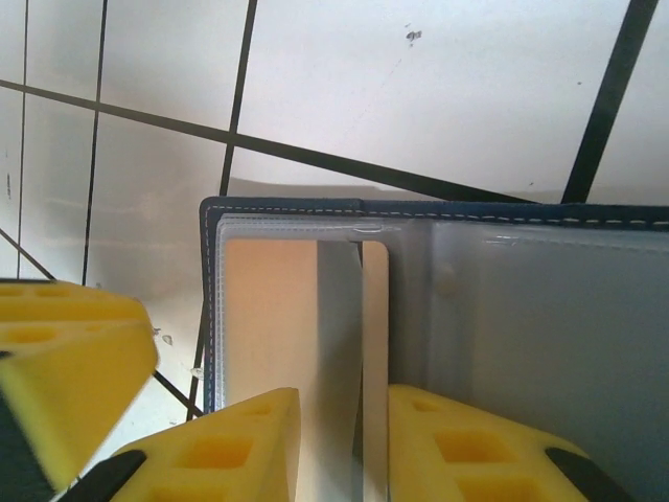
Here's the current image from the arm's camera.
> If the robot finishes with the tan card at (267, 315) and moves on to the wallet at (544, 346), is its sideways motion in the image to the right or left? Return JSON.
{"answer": "right"}
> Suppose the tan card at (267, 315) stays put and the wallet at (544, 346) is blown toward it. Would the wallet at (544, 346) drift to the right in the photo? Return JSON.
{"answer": "no"}
